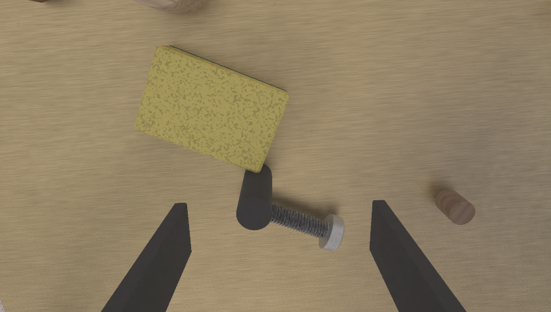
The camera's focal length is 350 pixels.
> wrist cam says up or down from the gripper axis for the sponge at pixel x=210, y=108?
up
> How far to the left or right of where the gripper is pointing is the sponge at pixel x=210, y=108, in centimeters? Count right as positive.
-4.9
> right shift needed to reach the cylinder at pixel x=255, y=199?
No
> whats the distance to the cylinder at pixel x=455, y=207 from the gripper fingers
Answer in centimeters.
20.2
> Relative to the gripper's current aim, how far over and up or down is the spot at pixel x=4, y=249, in centimeters? Use signs: + is right and up.
(-24.8, -10.7)
> which direction should the robot hand go, and how much, to face the spot at pixel x=240, y=110 straight on
Answer in centimeters. Count right and up as positive.
(-2.7, 2.4)
> Depth reading at the spot at pixel x=240, y=110, in centimeters?
25.0
